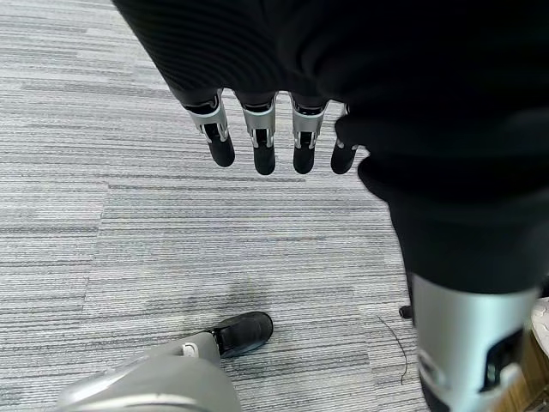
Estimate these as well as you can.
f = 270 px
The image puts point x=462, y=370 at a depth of 7.4 cm.
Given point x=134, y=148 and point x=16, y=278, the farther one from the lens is point x=134, y=148.
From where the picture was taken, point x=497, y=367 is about 7.0 cm away.
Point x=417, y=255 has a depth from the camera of 6.9 cm.
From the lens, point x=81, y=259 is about 52.4 cm away.
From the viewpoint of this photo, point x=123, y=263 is 53.3 cm away.
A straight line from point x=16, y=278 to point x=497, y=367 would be 69.4 cm long.
